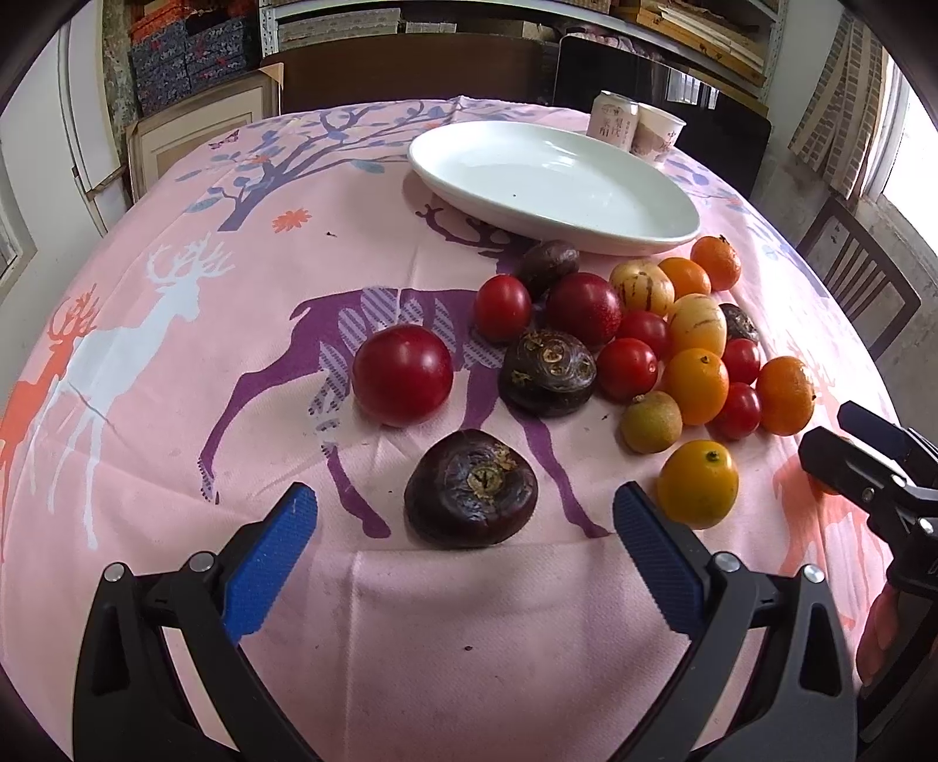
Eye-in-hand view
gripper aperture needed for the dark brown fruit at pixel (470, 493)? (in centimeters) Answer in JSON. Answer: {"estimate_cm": 4.2}
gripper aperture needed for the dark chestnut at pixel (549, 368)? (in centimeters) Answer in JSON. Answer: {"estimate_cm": 4.1}
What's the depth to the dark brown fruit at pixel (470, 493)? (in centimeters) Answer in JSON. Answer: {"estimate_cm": 11.7}
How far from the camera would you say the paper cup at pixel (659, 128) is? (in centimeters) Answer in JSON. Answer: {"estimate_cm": 33.6}
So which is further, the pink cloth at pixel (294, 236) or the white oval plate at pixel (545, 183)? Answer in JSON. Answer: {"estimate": "white oval plate"}
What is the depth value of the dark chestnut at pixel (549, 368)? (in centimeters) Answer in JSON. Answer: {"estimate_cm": 14.7}
